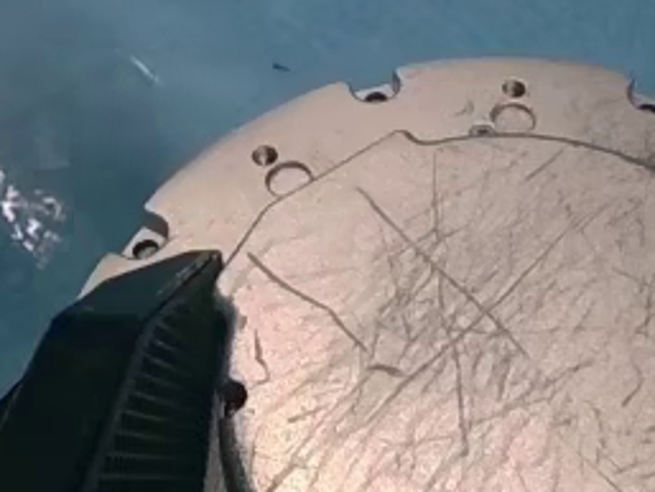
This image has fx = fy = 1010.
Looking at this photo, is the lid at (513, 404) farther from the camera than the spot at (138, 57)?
No.
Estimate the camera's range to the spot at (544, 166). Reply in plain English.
The spot at (544, 166) has a depth from the camera of 105 millimetres.
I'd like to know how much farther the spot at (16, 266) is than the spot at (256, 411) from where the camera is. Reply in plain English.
The depth gap between the spot at (256, 411) and the farther spot at (16, 266) is 67 millimetres.
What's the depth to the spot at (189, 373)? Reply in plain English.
The scene depth at the spot at (189, 373) is 92 millimetres.
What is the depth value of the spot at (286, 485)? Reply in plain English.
The spot at (286, 485) sits 89 millimetres from the camera.
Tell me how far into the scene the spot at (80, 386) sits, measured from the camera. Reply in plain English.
The camera's distance to the spot at (80, 386) comes out to 77 millimetres.
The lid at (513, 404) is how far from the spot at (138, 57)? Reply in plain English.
The straight-line distance between the spot at (138, 57) and the lid at (513, 404) is 117 millimetres.
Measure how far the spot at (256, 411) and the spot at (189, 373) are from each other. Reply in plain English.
In the real scene, the spot at (256, 411) and the spot at (189, 373) are separated by 7 millimetres, point to point.
